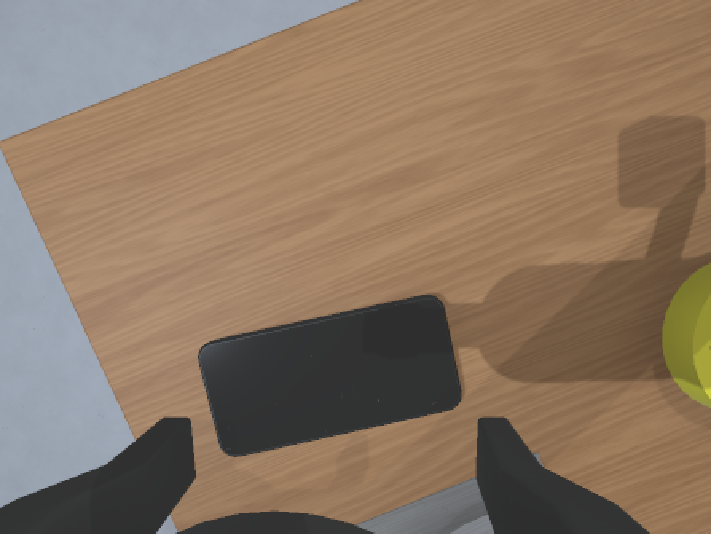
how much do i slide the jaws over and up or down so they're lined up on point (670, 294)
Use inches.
right by 7.3, up by 0.8
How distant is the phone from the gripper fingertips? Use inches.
4.5
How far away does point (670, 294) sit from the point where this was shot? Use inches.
9.8
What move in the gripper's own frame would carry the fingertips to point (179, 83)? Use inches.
left by 3.9, up by 5.4, forward by 5.2
